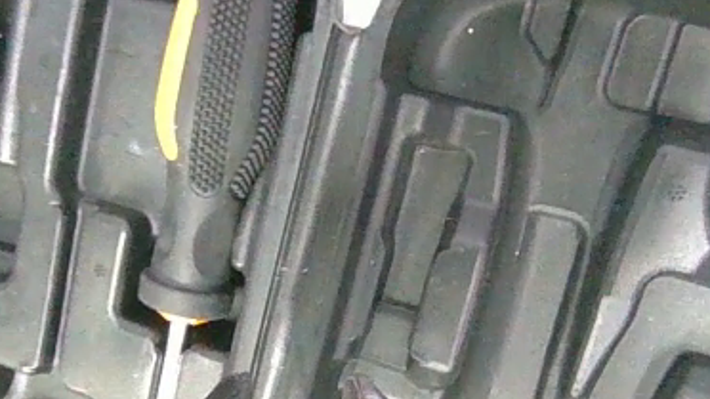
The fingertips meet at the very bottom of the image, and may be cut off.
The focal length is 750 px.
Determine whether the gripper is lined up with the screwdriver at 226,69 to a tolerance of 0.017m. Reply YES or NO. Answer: NO
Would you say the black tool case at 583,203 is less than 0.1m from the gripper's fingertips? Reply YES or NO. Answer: YES
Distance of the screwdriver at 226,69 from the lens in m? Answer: approximately 0.169m
